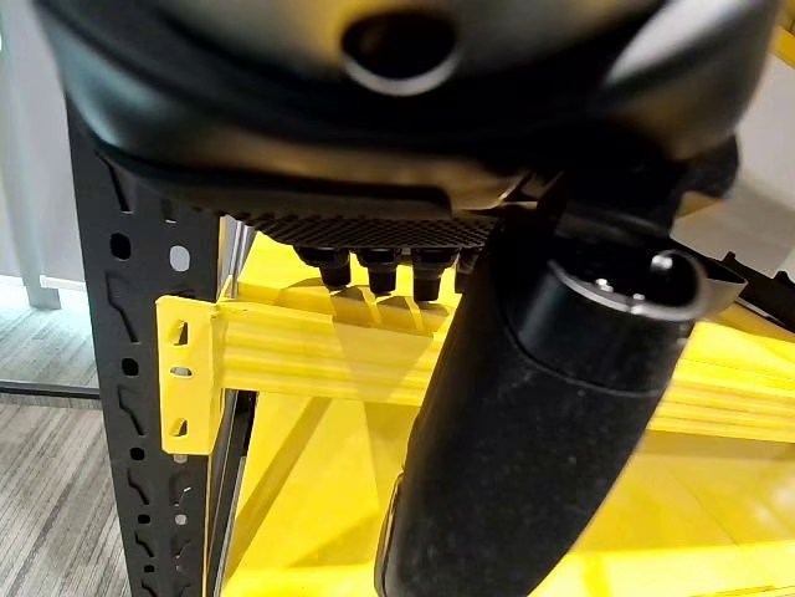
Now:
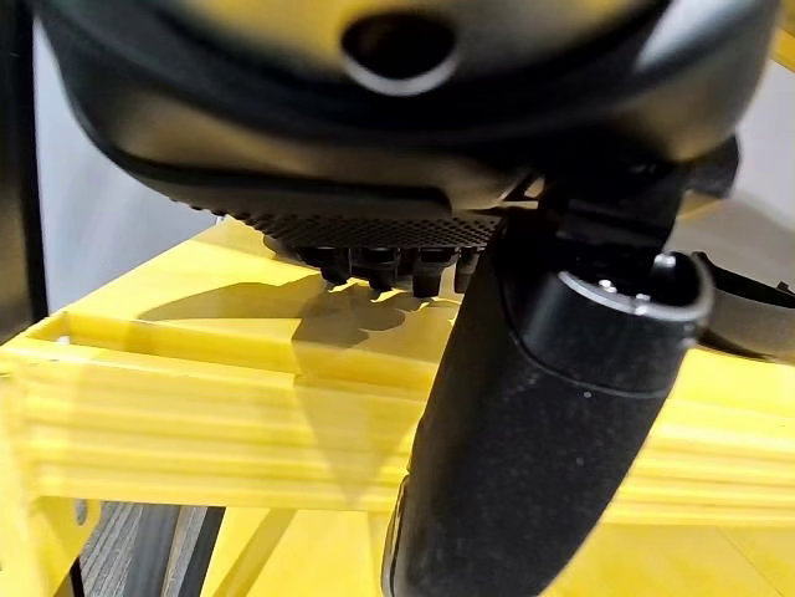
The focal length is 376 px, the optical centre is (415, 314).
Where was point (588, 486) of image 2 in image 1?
on the gripper
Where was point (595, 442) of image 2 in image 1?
on the gripper
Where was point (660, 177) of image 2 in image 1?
on the gripper
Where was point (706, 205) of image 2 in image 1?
on the gripper
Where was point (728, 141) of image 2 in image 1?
on the gripper
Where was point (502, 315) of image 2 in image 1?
on the gripper
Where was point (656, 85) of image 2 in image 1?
on the gripper
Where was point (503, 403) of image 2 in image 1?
on the gripper
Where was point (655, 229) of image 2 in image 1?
on the gripper
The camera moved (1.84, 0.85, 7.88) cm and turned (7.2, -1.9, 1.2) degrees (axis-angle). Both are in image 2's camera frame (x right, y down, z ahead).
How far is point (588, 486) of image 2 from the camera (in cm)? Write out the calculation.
In image 1: it moves with the camera, so can't triangulate
Depth by eye ≈ 6.6 cm
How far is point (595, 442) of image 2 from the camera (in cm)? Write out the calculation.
In image 1: it moves with the camera, so can't triangulate
Depth by eye ≈ 6.3 cm
